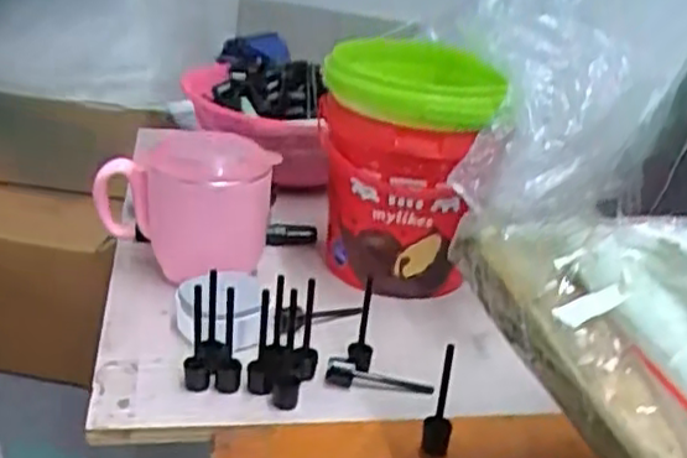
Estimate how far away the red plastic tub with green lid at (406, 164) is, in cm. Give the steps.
Edge pixels: (412, 39), (412, 299)
Physical size: about 18.4 cm
Apparent size = 299 - 39 = 260 px
Focal length: about 810 px
Distance from the camera = focal length * physical size / apparent size = 810 * 18.4 / 260 = 57.3 cm
